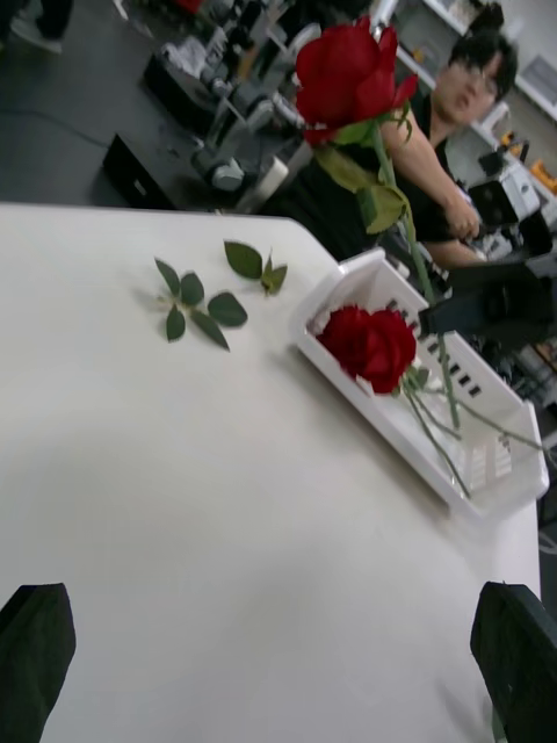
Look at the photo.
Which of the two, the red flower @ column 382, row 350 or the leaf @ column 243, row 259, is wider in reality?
The red flower
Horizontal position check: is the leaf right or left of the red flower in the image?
Left
